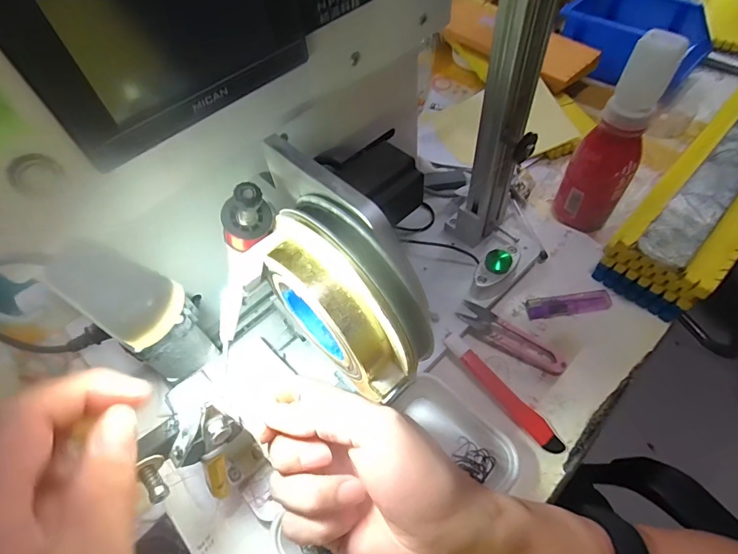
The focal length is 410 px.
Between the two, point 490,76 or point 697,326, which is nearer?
point 490,76

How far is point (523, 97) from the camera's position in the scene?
308 millimetres

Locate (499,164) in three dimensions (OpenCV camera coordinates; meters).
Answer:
(0.112, -0.097, 0.355)

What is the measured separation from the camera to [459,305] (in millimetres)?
390

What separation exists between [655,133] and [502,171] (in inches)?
12.19

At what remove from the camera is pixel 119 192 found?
22.4 cm

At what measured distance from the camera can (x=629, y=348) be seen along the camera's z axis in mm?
384

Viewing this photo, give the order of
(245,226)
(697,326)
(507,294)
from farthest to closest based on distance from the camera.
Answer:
(697,326) → (507,294) → (245,226)

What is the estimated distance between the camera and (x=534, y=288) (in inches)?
16.54

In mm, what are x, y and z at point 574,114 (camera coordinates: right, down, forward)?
(272, -216, 547)

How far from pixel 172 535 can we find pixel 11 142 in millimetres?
290

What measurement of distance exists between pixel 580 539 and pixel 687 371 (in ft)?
3.885

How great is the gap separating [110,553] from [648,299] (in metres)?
0.446

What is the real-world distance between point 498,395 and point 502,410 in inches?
0.53

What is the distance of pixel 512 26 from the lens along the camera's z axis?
10.28 inches

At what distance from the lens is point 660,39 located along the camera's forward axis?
0.322 meters

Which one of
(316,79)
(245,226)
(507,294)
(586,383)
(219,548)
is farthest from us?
(507,294)

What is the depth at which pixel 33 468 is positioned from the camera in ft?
0.505

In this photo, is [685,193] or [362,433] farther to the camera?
[685,193]

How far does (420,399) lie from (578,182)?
273mm

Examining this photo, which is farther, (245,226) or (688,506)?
(688,506)

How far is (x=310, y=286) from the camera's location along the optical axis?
202 mm

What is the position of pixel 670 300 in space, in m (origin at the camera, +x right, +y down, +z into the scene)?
(0.276, 0.021, 0.379)
